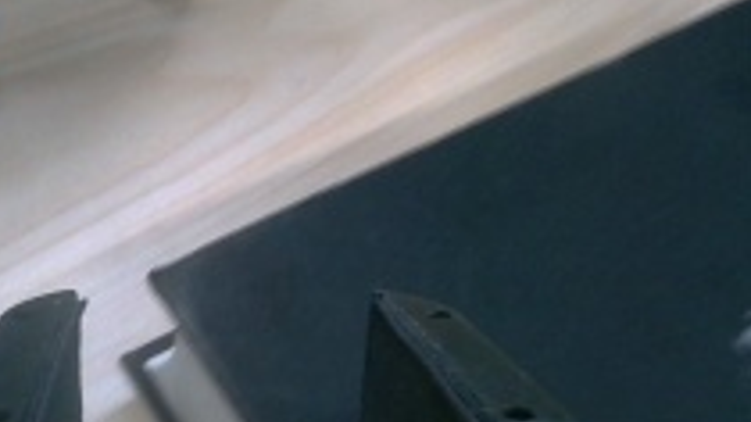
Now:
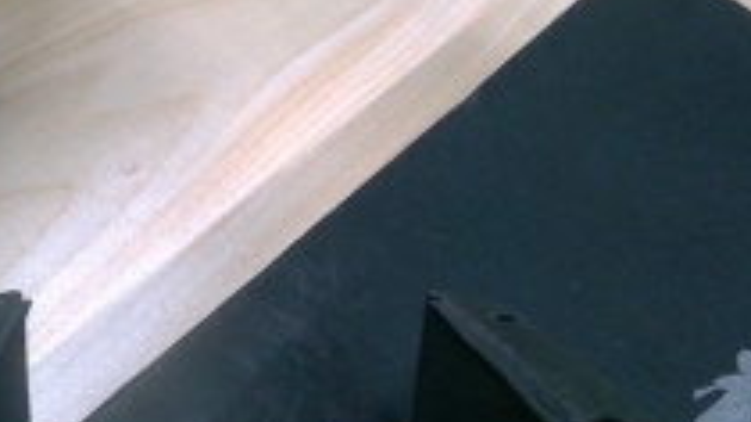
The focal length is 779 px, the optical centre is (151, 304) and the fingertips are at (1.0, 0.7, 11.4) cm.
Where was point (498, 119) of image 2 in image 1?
[604, 98]
